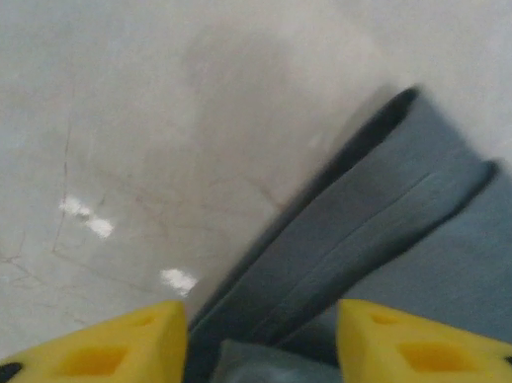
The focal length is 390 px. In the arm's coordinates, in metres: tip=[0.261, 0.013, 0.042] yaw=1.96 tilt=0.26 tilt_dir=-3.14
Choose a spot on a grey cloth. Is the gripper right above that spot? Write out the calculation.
Grey cloth: pixel (256, 377)
Spot straight below the gripper: (254, 281)
Gap right in the image ≈ -0.001 m
Gap up in the image ≈ -0.028 m
Image right, in the arm's axes = (cos(yaw), sin(yaw)) = (cos(1.96), sin(1.96)) = (-0.379, 0.925)
Image up, in the arm's axes = (-sin(yaw), cos(yaw)) = (-0.925, -0.379)
Move = gap right × image right + gap up × image up = -0.001 × (-0.379, 0.925) + (-0.028) × (-0.925, -0.379) = (0.026, 0.010) m
Target = tip + move = (0.261, 0.013) + (0.026, 0.010) = (0.287, 0.023) m
Distance to move = √(0.026² + 0.010²) = 0.028 m
Lined up (within 0.02 m)? 0.028 ≥ 0.02, so no
